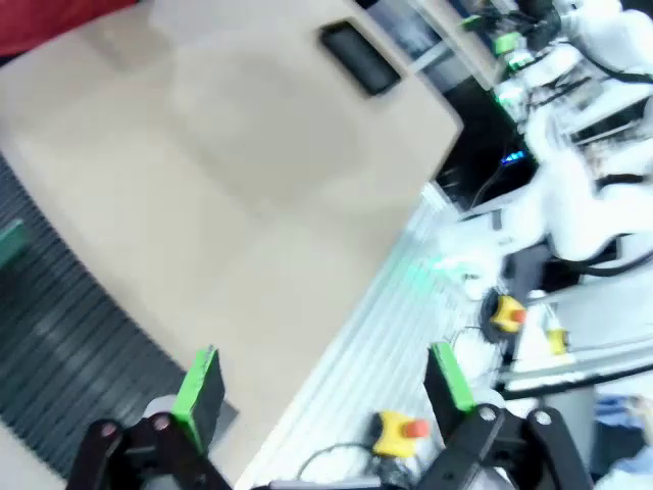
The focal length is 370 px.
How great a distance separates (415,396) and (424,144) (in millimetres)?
542

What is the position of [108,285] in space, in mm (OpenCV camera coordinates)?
(-228, 36, 341)

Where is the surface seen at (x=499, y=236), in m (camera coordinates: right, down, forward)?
(0.398, -0.033, 0.788)

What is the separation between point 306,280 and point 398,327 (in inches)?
13.99

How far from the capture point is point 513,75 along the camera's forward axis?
1.67 meters

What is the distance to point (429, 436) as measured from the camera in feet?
2.33

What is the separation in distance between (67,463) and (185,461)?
294 millimetres

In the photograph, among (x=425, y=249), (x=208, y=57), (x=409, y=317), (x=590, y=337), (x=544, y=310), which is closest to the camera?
(x=208, y=57)

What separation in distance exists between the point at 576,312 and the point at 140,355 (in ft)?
10.78

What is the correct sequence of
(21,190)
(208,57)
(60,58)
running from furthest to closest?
(208,57), (60,58), (21,190)

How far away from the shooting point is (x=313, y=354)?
1.505ft

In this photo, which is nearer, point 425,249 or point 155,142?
point 155,142

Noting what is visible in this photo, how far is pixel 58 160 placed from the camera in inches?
13.36

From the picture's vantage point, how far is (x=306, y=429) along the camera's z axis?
578 millimetres

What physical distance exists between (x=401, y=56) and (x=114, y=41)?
684 mm

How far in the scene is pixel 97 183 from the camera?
363mm

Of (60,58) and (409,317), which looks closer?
(60,58)

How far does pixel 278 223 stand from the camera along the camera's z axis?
0.49 metres

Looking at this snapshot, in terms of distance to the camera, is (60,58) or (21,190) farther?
(60,58)

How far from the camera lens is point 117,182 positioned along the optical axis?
37.8 centimetres

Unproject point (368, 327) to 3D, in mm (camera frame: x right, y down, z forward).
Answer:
(85, 152, 725)

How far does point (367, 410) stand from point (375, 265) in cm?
29.7

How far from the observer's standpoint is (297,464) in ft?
1.79
